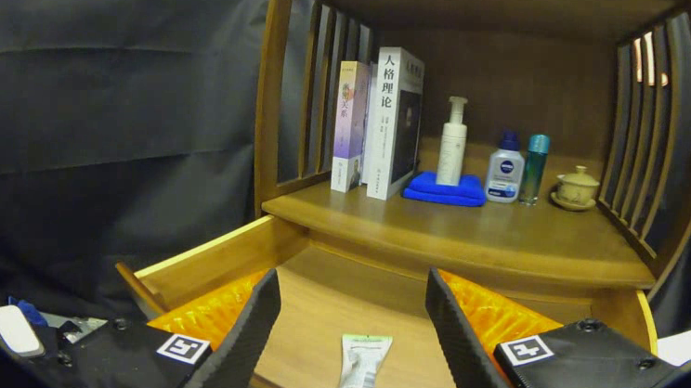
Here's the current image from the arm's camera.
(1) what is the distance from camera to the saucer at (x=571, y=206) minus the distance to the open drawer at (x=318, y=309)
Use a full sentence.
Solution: The range offset of the saucer at (x=571, y=206) beyond the open drawer at (x=318, y=309) is 6.6 cm.
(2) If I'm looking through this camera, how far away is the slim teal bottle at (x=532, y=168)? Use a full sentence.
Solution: The distance from the camera to the slim teal bottle at (x=532, y=168) is 44.4 cm.
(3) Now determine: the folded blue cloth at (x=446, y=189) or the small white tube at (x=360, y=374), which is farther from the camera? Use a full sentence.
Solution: Of the folded blue cloth at (x=446, y=189) and the small white tube at (x=360, y=374), the one farther from the camera is the folded blue cloth.
